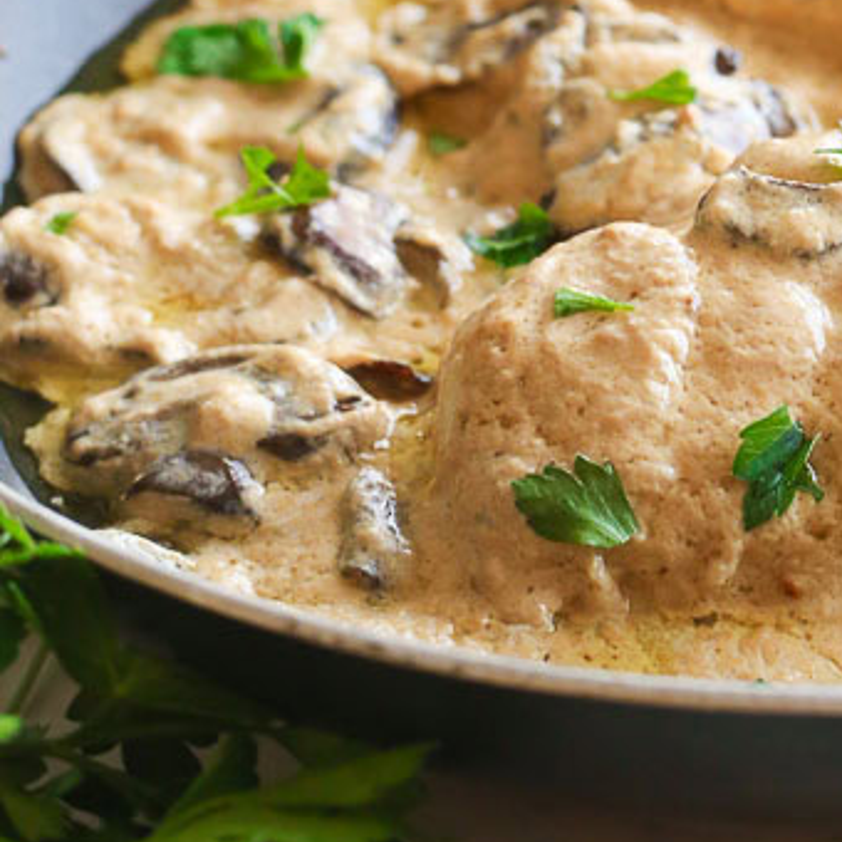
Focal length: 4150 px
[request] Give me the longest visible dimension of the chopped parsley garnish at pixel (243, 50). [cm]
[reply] 2.4cm
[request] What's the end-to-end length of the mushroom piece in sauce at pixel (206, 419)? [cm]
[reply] 4.6cm
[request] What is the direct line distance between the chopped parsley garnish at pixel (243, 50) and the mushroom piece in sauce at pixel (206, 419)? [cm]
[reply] 8.9cm
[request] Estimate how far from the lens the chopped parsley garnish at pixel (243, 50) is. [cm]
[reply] 62.9cm
